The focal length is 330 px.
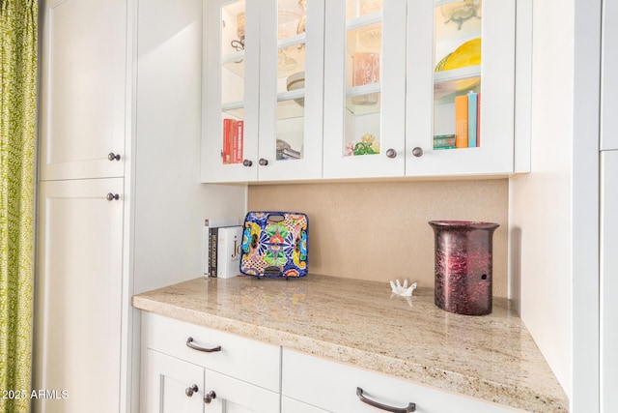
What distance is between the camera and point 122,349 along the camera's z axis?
1202 mm

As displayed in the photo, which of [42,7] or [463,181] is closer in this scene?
[463,181]

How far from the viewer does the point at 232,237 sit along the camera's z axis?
5.01 ft

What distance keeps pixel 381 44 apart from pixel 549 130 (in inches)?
24.2

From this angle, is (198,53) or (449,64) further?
(198,53)

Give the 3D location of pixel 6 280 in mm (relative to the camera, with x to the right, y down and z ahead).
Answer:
(-1292, 313, 1392)

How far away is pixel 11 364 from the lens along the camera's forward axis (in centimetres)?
145

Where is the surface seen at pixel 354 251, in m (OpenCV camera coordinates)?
(0.21, 0.21, 1.48)

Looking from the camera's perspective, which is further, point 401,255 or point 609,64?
point 401,255

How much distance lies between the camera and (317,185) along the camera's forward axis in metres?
1.56

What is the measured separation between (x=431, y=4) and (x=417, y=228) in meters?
0.80

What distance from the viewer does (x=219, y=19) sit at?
4.75ft

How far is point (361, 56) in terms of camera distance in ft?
3.82

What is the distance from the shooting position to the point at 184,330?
3.58 ft

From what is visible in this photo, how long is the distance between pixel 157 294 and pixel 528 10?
59.1 inches

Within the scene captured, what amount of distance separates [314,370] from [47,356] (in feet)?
4.55

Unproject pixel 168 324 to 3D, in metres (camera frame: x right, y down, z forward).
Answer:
(-0.49, 0.41, 1.13)

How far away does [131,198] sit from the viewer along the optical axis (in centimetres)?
121

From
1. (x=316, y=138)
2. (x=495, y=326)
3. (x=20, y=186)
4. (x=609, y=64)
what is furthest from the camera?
(x=20, y=186)

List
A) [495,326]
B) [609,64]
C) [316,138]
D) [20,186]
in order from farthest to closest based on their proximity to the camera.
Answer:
[20,186] > [316,138] > [495,326] > [609,64]

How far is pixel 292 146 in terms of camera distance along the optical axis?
129 cm

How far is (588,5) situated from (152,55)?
4.37 feet

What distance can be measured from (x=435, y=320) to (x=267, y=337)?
488 millimetres
